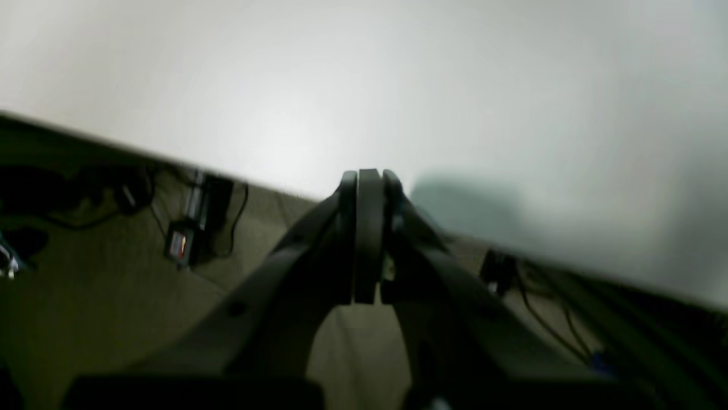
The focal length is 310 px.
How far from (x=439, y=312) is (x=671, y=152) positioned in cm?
11.7

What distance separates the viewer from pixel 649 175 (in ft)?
0.389

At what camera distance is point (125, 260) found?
961 mm

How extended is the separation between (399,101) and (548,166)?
0.231 feet

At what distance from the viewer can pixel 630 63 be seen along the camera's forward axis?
11.5 centimetres

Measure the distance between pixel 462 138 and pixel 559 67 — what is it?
0.045 meters

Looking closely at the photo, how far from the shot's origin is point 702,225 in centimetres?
11.6

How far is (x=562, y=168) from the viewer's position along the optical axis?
0.419 ft

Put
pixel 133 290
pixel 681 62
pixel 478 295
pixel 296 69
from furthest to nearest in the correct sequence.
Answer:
pixel 133 290 → pixel 296 69 → pixel 681 62 → pixel 478 295

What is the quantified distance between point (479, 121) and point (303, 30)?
9.6cm

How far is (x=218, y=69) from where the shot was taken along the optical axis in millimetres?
170

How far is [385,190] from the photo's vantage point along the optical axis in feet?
0.333

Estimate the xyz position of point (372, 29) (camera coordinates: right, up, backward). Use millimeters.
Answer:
(1, 82, -142)

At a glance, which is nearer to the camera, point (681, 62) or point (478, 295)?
point (478, 295)

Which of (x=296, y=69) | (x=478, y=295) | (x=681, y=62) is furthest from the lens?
(x=296, y=69)

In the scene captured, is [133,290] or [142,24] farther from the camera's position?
[133,290]

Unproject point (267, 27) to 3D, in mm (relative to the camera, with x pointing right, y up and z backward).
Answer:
(-53, 93, -158)

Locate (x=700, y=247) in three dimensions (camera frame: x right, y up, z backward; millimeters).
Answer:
(128, -15, -117)

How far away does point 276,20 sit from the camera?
0.156 metres

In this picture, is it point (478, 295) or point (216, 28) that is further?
point (216, 28)

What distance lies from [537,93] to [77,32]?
0.282m

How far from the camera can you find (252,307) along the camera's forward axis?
6.1cm

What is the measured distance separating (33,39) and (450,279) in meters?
0.333
